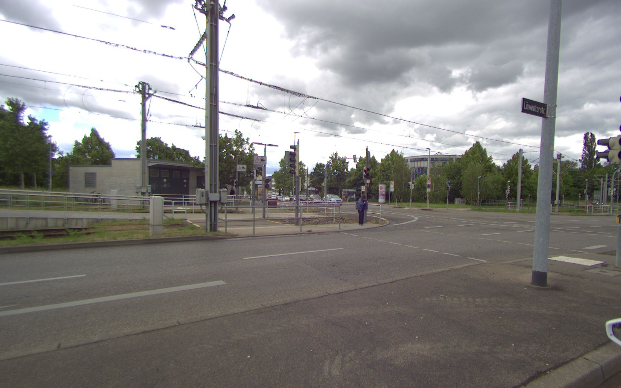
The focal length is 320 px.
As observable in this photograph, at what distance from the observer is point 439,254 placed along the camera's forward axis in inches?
314

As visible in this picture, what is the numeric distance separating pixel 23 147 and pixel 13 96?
386 centimetres

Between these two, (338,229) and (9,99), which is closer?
(338,229)

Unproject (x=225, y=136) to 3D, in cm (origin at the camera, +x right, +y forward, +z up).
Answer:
(-861, 3144, 571)

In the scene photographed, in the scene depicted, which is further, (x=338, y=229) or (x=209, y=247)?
(x=338, y=229)

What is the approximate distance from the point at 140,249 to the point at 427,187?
4306 cm

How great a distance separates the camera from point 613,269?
671 cm

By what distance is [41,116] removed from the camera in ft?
83.9

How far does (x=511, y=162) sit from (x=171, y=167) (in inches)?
2606

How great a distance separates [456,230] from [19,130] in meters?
32.0

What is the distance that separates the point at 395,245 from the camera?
9198mm

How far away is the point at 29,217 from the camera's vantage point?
12879 millimetres

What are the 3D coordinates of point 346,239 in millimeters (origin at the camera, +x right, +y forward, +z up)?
(1073, 10089, -1326)

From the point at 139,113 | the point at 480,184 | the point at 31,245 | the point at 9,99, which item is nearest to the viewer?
the point at 31,245

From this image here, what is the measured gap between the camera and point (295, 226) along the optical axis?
1315 centimetres

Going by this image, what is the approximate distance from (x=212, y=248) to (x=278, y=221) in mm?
7787

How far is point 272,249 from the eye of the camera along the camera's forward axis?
8.27 meters

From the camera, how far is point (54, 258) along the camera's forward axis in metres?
6.77

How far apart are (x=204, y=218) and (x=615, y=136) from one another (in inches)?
447

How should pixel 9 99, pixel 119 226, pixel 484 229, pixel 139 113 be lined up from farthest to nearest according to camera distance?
pixel 9 99
pixel 139 113
pixel 484 229
pixel 119 226

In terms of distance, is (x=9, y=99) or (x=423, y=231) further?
(x=9, y=99)

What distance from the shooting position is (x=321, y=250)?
8.29 metres

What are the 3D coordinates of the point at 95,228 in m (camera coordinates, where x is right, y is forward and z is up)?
(-7.53, 11.04, -1.07)
